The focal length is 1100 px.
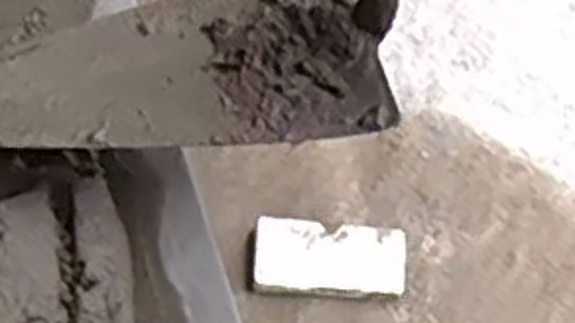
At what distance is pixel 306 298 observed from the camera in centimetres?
147.7

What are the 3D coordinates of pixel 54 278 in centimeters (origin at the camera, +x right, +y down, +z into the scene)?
(-7.2, 3.6, 33.9)

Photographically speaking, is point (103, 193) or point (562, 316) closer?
point (103, 193)

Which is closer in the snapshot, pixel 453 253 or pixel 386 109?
pixel 386 109

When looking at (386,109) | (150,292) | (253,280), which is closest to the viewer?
(386,109)

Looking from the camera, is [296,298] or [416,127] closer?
[296,298]

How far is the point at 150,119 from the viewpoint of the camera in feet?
1.114

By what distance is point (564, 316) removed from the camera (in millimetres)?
1475

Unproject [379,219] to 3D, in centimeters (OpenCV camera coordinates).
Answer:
(12.9, 8.2, 155.8)

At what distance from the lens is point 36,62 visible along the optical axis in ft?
1.187

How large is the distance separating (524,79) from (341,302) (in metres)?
0.476

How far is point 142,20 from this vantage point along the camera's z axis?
1.214 feet

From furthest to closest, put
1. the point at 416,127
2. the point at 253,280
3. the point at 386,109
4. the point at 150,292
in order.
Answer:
the point at 416,127 → the point at 253,280 → the point at 150,292 → the point at 386,109

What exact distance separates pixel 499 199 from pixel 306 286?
0.319 m

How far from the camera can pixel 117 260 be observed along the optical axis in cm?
35.3

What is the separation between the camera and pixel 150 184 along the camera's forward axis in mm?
380

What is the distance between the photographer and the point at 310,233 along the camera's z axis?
1513mm

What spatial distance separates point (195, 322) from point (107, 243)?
3.9 centimetres

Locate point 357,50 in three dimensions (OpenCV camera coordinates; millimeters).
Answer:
(22, -36, 350)

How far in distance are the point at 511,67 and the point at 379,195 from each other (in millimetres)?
307

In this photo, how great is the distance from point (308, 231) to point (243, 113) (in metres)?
1.182

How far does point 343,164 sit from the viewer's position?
1610mm
